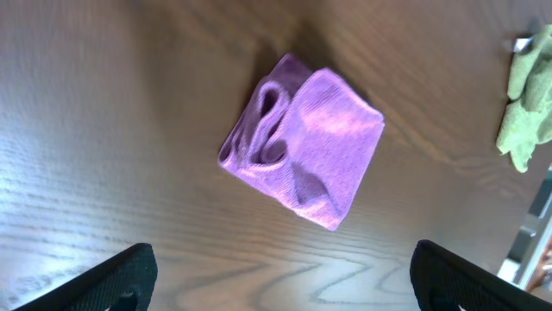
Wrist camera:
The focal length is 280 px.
Estimate the true distance between the surface at (273, 122) and the surface at (250, 231).
approximately 13 cm
What's nearer the camera in this picture, the surface at (513, 118) or the surface at (415, 272)?
the surface at (415, 272)
Which is nearer to us in this shot, the surface at (178, 16) or the surface at (38, 29)?
the surface at (38, 29)
How far back from the lens is the surface at (273, 122)?
approximately 20 cm
What depth does the camera see the surface at (250, 231) at?
approximately 28 cm
